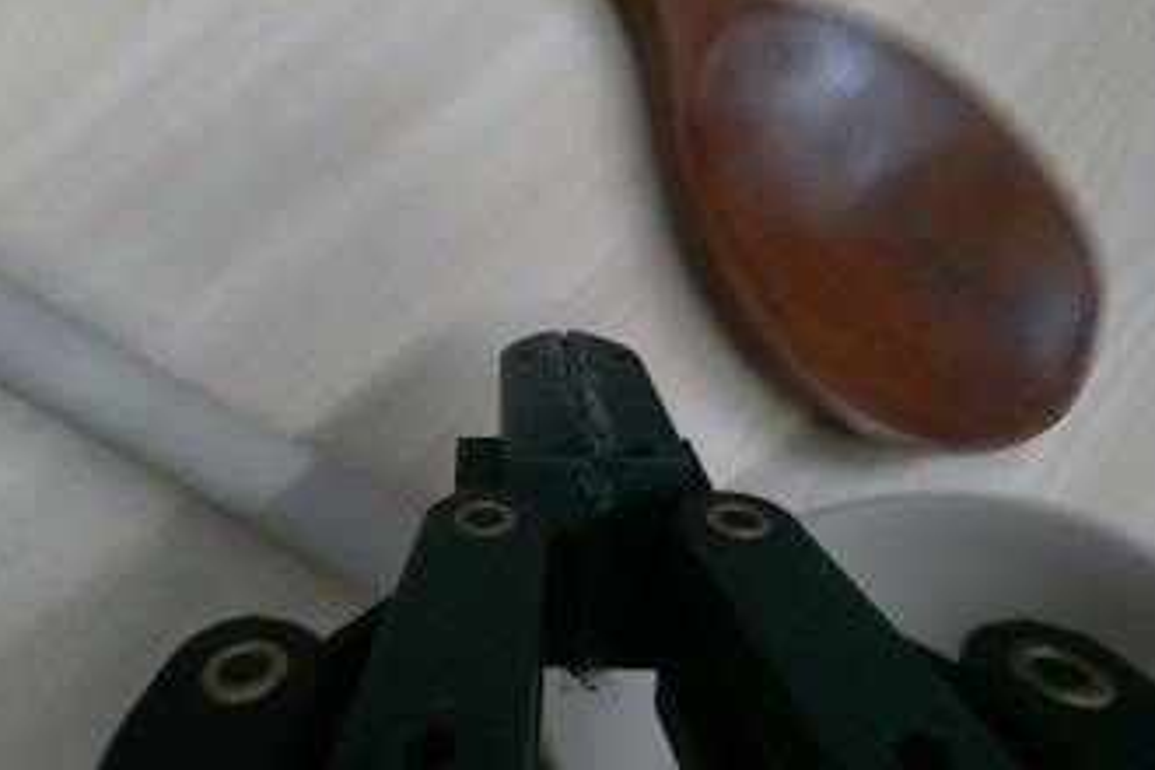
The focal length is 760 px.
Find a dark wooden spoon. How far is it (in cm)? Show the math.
Location: (880, 232)
Edges: (626, 18), (1069, 400)
Span in the image = √((1069 - 626)² + (400 - 18)²) = 585 px
Physical span ≈ 11.0 cm
Depth = focal length · physical span / span in the image = 760 · 11.0 / 585 = 14.3 cm
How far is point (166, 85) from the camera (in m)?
0.134
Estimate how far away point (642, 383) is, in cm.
9.4
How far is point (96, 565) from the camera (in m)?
0.112
